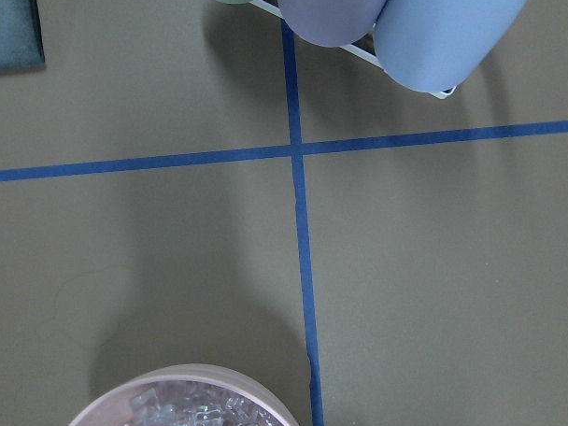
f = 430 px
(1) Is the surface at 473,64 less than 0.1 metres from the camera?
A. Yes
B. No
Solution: B. No
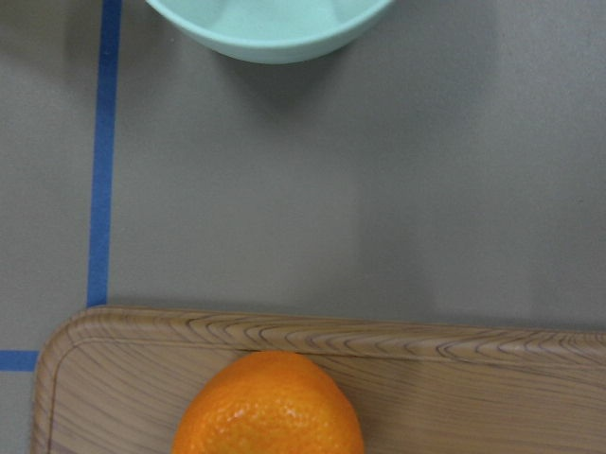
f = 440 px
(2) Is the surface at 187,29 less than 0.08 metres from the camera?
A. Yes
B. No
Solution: B. No
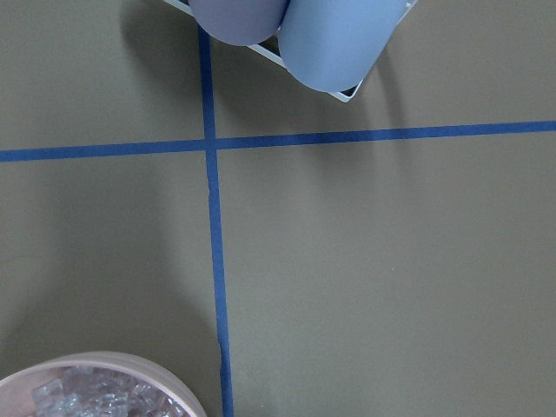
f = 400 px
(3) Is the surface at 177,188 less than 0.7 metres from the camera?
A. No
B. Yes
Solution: B. Yes
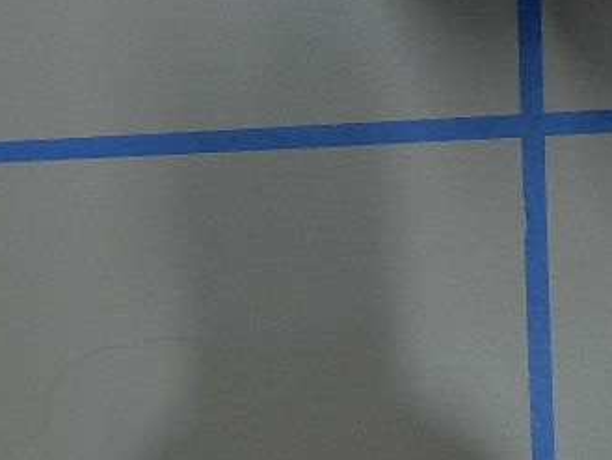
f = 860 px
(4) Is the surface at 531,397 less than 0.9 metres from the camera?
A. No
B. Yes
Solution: B. Yes
